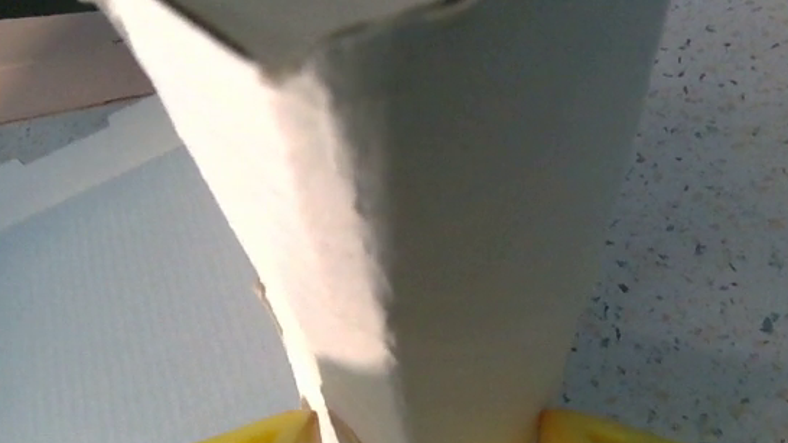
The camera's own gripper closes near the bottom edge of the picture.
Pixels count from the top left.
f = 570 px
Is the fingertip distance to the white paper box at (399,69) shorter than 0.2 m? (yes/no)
Yes.
